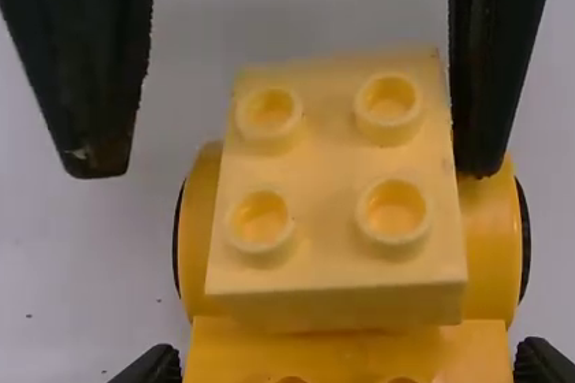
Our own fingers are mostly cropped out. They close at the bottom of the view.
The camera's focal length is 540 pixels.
Input: Am I supposed to move up or down in my camera frame to point at the paler yellow block? Tell me briefly.
Output: I'd say up.
